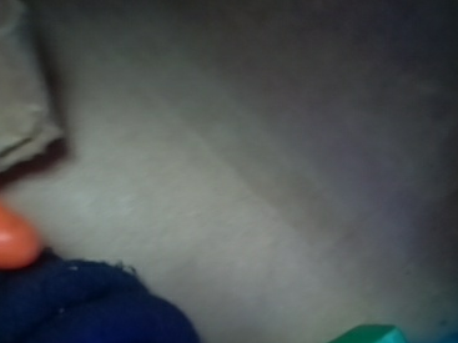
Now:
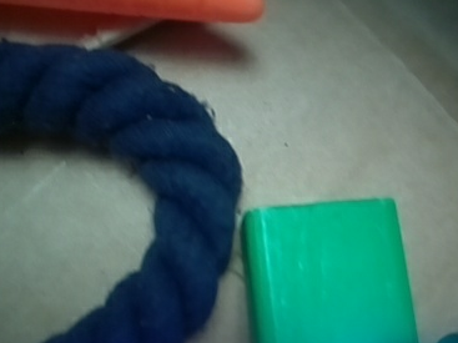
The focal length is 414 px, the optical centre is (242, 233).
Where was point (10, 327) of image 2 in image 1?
out of view
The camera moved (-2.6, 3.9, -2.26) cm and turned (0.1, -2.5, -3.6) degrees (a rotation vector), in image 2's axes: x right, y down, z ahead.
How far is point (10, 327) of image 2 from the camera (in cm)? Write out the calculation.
Same point in image 1: out of view, so can't triangulate
Estimated depth ≈ 8.3 cm
